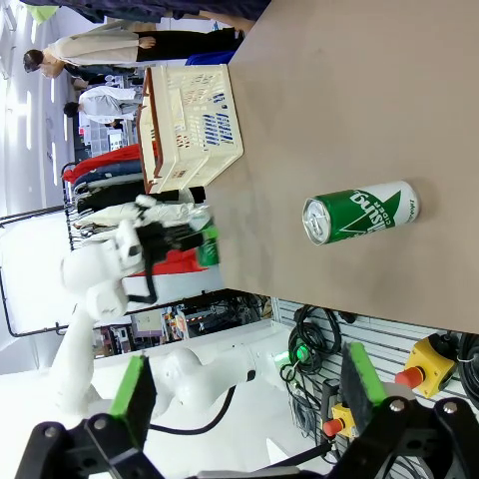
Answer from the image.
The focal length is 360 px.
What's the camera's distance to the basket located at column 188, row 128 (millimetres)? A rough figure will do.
I'd say 799 mm.
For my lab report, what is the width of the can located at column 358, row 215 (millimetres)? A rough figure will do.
I'd say 47 mm.
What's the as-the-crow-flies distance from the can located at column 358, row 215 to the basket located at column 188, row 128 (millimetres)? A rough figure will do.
I get 570 mm.
